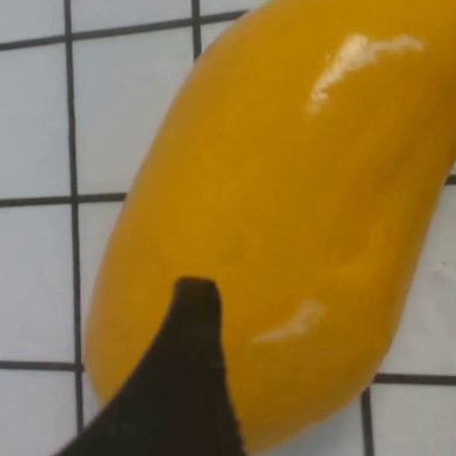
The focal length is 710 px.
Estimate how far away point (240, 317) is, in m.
0.138
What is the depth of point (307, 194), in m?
0.138
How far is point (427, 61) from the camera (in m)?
0.137
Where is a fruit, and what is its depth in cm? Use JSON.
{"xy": [297, 198], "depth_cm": 13.8}
